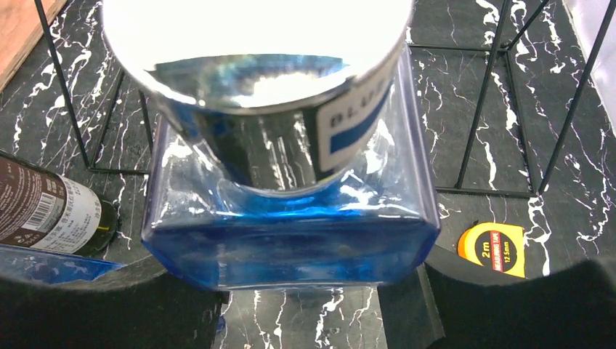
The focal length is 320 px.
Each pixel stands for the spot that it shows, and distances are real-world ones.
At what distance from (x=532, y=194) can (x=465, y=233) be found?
9.2cm

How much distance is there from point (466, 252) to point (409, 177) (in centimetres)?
28.2

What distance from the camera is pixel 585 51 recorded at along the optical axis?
0.401 meters

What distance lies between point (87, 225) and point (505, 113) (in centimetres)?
46.9

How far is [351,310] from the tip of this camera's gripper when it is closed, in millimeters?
196

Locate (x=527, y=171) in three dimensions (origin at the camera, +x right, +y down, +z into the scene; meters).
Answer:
(0.244, -0.007, 0.348)

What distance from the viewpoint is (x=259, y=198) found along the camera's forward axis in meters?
0.063

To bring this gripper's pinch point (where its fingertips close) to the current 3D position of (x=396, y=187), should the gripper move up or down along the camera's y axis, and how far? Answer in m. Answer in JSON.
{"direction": "up", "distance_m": 0.017}

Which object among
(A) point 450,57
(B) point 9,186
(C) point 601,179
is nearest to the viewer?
(B) point 9,186

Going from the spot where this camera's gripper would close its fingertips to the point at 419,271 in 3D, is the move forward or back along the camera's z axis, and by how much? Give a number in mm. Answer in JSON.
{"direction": "back", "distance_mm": 67}

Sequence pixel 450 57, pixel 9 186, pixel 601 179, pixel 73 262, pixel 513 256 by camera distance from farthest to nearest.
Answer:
pixel 450 57, pixel 601 179, pixel 513 256, pixel 9 186, pixel 73 262

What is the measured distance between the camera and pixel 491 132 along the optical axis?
36.6cm

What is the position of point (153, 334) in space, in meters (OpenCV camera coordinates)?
(-0.033, 0.033, 0.067)

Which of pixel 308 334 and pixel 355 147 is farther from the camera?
pixel 308 334

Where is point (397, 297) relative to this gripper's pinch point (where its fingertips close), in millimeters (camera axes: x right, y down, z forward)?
(31, 19, -48)

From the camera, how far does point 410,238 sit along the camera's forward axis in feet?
0.216

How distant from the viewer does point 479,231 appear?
308 millimetres

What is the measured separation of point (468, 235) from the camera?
0.309 meters

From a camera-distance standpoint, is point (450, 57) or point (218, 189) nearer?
point (218, 189)

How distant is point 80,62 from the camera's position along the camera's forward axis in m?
0.428

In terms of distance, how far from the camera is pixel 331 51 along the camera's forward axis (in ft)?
0.146

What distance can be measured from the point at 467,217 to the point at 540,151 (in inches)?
4.79

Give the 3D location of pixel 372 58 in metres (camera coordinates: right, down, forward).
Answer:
(0.009, -0.017, 0.044)

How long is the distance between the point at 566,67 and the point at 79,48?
0.650m

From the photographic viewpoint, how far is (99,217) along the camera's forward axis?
1.011 ft

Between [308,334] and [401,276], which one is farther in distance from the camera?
[308,334]

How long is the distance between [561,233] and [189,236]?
38.9 cm
